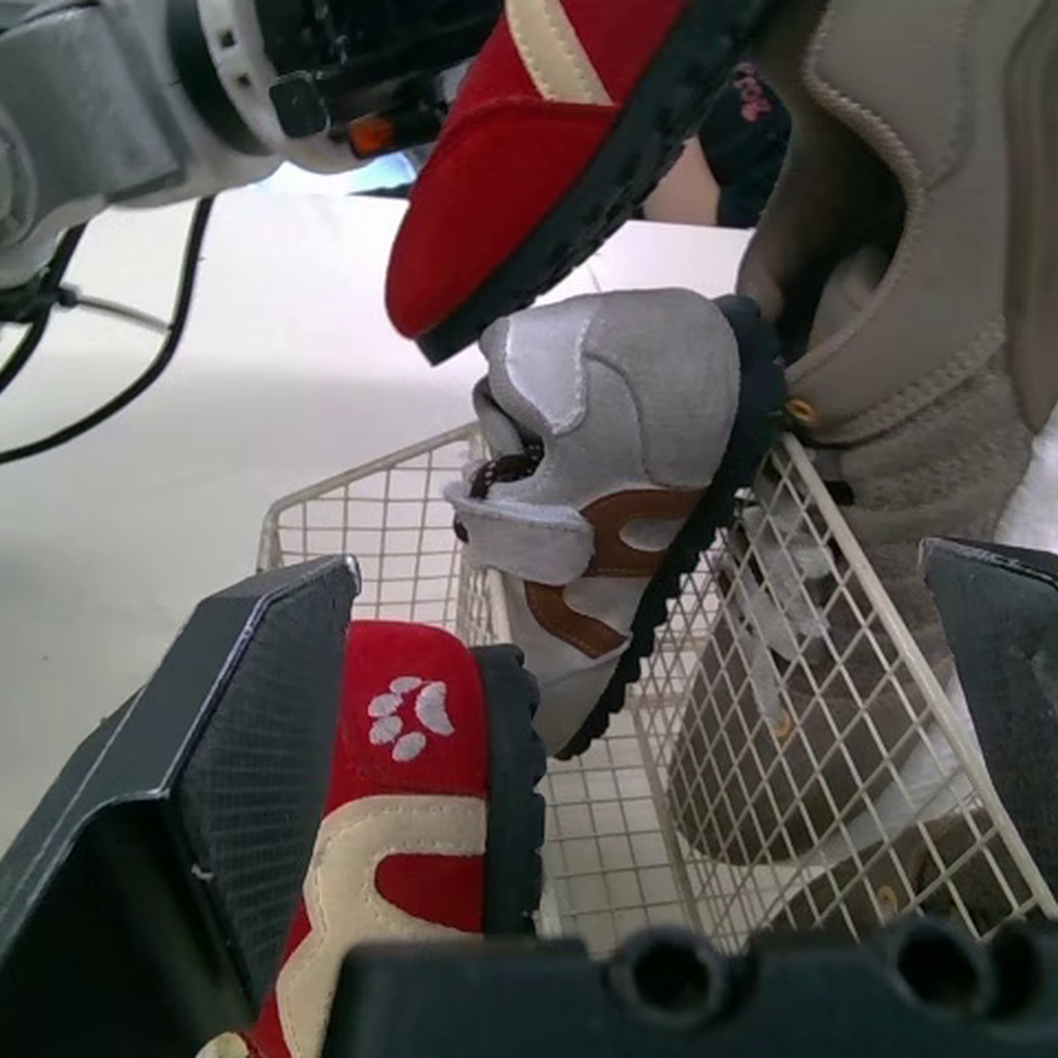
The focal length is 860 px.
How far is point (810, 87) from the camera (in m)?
0.159
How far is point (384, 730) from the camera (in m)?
0.156
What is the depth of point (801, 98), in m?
0.178
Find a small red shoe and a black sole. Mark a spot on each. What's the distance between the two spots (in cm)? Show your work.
Small red shoe: at (583, 100), depth ~ 15.7 cm
Black sole: at (699, 56), depth ~ 15.3 cm
Offset across the image ~ 2.2 cm
Depth offset = 15.7 - 15.3 = 0.4 cm
Total distance = sqrt(offset across the image**2 + depth offset**2) = sqrt(2.2**2 + 0.4**2) = 2.2 cm
